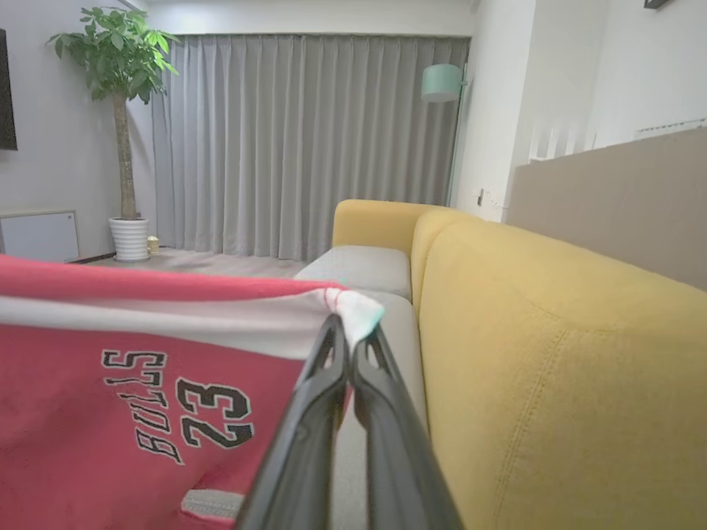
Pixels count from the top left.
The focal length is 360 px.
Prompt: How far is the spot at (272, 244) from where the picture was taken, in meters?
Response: 3.812 m

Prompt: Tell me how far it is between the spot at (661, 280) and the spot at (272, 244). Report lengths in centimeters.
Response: 360.6 cm

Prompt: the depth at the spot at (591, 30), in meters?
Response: 1.441 m

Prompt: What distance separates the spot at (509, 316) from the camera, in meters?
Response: 0.435 m

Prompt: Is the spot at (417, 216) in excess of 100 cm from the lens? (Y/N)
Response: Y

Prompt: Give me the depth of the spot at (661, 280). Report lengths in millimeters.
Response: 422 mm

